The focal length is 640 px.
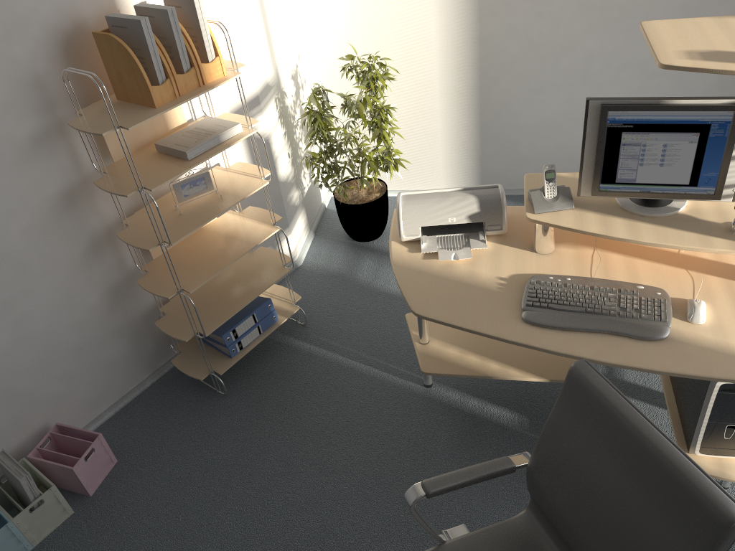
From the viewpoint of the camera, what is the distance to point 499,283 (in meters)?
2.32

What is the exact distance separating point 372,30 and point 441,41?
40cm

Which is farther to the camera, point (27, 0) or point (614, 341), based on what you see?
point (27, 0)

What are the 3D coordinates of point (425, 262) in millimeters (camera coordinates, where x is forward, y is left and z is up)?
(2481, -225, 52)

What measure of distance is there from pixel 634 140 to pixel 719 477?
123cm

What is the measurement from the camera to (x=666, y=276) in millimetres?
2245

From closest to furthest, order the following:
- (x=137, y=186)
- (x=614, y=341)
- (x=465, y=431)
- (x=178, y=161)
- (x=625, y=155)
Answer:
(x=614, y=341)
(x=625, y=155)
(x=137, y=186)
(x=178, y=161)
(x=465, y=431)

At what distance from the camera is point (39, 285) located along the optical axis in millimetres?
2579

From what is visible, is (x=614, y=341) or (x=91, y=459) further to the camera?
(x=91, y=459)

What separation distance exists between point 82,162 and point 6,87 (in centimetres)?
40

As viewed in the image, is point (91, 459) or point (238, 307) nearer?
point (91, 459)

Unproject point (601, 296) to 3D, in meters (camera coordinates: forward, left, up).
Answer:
(2.17, -0.80, -0.07)

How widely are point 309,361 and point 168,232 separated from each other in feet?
3.21

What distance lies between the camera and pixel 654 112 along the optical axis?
6.82 ft

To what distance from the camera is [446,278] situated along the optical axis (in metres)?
2.38

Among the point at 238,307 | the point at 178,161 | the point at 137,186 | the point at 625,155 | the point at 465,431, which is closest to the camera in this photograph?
the point at 625,155

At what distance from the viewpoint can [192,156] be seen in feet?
8.32

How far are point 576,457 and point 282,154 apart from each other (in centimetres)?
249

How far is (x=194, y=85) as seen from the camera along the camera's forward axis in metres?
2.45

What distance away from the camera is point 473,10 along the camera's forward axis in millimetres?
3523

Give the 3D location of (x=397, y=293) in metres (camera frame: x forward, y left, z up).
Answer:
(3.50, -0.16, -0.10)

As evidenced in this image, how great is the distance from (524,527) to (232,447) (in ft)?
4.69

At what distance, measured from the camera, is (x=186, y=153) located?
2.51 meters
